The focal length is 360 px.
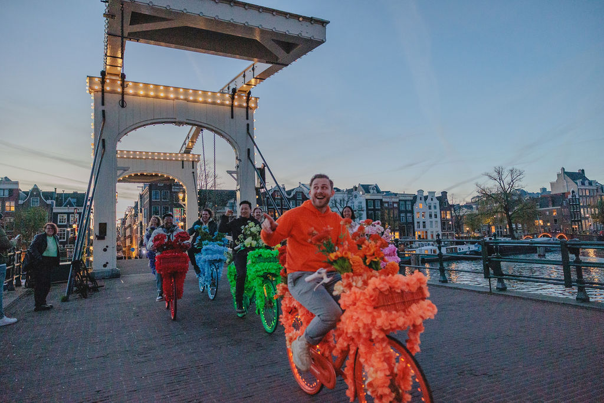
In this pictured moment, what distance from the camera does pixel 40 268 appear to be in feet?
23.5

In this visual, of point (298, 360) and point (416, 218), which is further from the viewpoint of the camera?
point (416, 218)

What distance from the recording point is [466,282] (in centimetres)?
1484

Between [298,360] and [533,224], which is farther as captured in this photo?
[533,224]

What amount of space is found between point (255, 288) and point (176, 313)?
149 cm

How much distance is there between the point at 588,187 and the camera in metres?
74.5

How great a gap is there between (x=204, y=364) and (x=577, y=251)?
20.0ft

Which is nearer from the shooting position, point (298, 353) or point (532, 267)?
point (298, 353)

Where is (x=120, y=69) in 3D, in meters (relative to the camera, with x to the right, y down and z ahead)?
(-5.83, -4.23, 11.64)

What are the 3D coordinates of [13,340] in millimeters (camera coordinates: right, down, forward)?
(-3965, 1907, 5000)

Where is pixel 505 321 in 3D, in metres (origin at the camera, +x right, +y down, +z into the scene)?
(2.83, 1.67, 5.04)

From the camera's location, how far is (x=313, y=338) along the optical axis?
2.64m

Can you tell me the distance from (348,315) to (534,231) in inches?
2885

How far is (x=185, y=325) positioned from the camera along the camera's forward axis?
18.1 ft

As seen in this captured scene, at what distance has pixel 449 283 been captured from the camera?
8.59 m

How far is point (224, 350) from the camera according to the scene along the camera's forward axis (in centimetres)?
426

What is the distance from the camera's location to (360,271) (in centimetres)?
229

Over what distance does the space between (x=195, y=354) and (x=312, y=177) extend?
8.71 feet

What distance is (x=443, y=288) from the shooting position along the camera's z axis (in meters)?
8.25

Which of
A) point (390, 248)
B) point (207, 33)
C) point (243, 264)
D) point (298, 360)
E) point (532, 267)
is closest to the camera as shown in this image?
point (298, 360)

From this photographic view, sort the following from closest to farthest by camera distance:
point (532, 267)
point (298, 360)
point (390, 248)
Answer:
1. point (298, 360)
2. point (390, 248)
3. point (532, 267)

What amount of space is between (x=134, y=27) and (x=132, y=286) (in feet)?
22.6

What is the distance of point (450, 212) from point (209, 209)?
71.1 m
